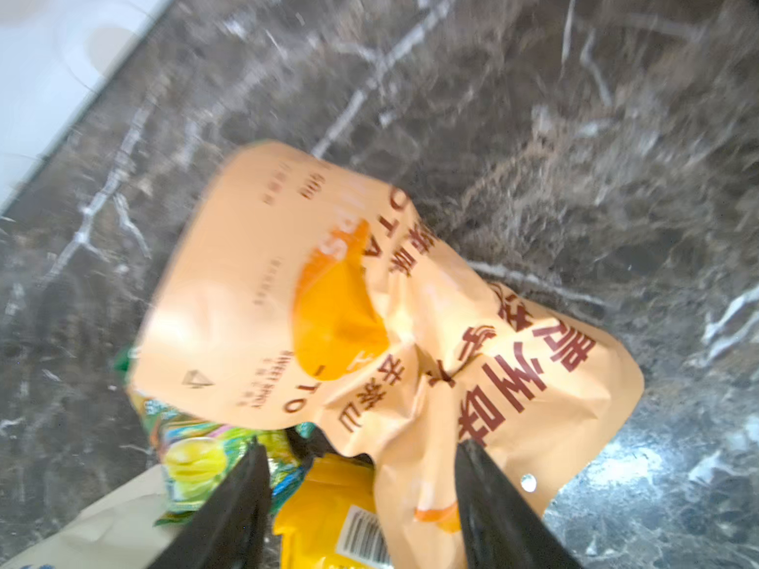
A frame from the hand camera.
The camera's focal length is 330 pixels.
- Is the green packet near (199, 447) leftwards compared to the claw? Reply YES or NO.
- YES
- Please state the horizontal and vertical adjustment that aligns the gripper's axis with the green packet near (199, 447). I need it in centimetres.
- left: 11.8 centimetres / down: 12.9 centimetres
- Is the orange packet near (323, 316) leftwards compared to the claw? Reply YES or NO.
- YES
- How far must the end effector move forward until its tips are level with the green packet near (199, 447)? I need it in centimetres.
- around 10.1 centimetres
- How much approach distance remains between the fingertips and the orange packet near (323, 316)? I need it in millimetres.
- around 75 millimetres
